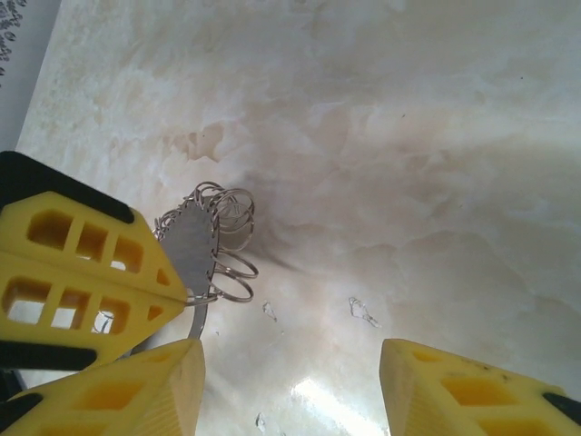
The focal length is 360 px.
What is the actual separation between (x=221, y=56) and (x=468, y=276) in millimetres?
221

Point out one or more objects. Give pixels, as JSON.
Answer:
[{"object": "keyring", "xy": [192, 239]}]

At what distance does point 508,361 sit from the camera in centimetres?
11.8

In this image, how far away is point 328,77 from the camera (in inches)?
7.52

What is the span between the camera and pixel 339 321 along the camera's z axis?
0.16m

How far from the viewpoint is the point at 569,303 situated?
0.11m

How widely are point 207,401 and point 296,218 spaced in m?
0.12

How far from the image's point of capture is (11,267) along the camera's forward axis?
0.09 metres

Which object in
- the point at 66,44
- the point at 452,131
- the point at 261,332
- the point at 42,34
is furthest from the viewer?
the point at 42,34

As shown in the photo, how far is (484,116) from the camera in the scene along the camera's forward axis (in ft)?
0.45

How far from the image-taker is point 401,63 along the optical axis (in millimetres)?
165

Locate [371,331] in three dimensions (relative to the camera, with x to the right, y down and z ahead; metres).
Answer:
(0.034, 0.046, 0.149)

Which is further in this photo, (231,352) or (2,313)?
(231,352)

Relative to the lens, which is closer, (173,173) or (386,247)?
(386,247)

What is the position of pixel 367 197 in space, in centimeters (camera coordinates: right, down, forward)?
(3.5, -1.1, 16.3)

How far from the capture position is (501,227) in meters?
0.13

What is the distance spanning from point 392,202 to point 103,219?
111 mm

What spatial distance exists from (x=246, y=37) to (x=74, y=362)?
0.22 m
